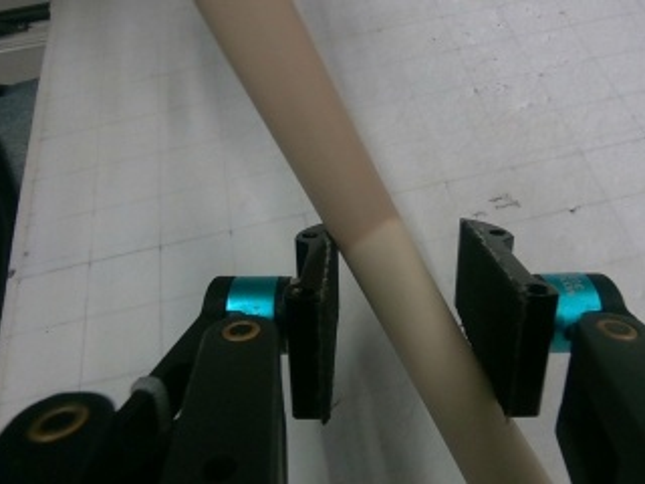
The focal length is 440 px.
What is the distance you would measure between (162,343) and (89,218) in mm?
56

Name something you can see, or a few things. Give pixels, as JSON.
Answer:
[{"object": "shaft", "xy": [331, 172]}]

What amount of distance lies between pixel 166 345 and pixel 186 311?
0.44 inches

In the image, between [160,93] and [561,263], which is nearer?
[561,263]

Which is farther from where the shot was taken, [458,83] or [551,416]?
[458,83]

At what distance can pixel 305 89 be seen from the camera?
7.6 centimetres

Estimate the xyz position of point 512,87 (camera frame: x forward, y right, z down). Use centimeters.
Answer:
(15.7, 7.1, -5.7)

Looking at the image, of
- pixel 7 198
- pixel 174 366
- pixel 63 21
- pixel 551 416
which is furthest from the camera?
pixel 7 198

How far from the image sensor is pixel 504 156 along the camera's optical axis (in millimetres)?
145

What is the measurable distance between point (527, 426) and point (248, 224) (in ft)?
0.324

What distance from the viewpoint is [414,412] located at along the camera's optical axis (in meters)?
0.114

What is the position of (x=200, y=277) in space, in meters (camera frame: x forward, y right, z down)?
(0.141, -0.038, 0.011)

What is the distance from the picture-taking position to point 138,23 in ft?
0.661

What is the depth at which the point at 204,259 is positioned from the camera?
0.469ft

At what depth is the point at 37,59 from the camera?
1.244 meters

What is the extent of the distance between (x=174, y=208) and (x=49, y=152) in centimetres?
6.1

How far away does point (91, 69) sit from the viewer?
0.192 m

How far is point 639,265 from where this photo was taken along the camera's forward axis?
0.122 metres
